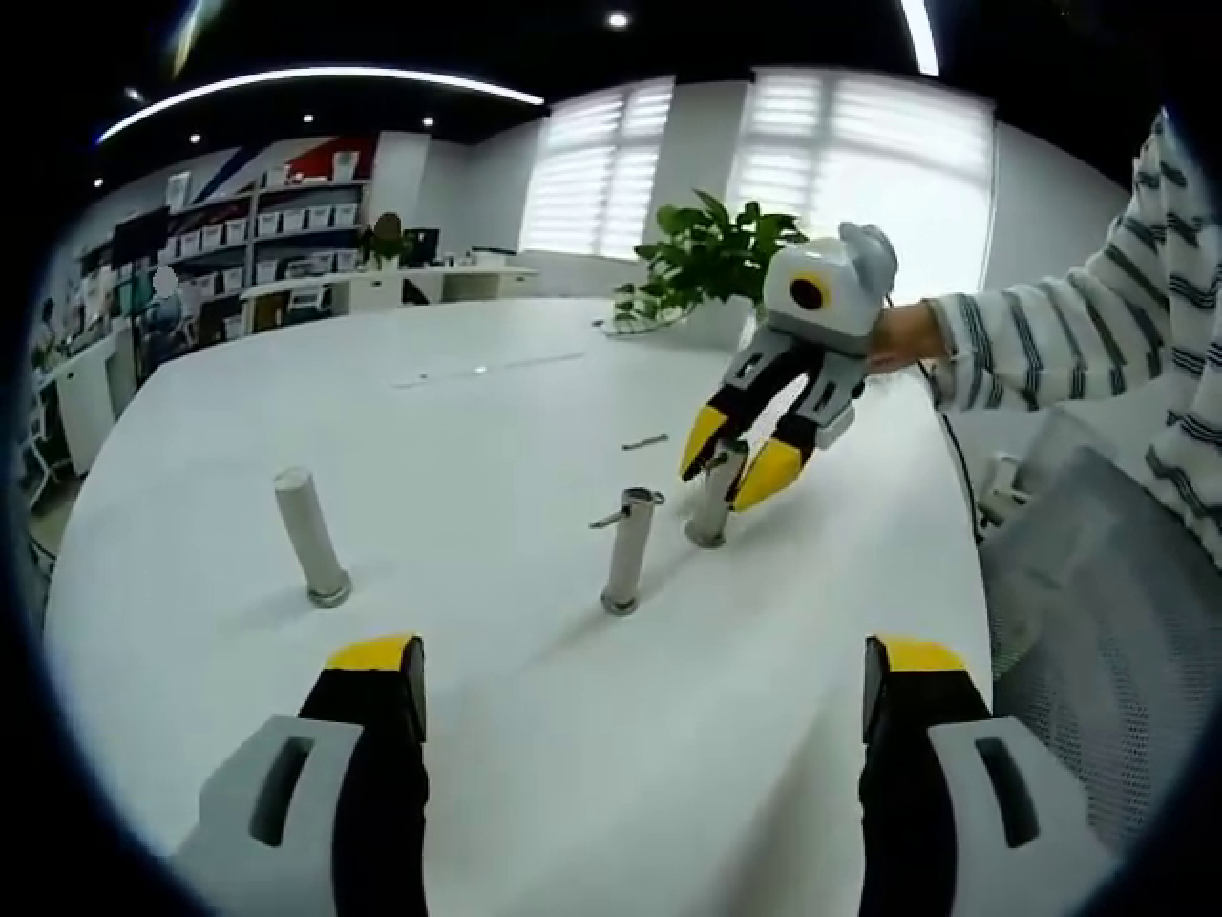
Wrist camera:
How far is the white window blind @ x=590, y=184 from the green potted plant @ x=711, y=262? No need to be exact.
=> 3.10 m.
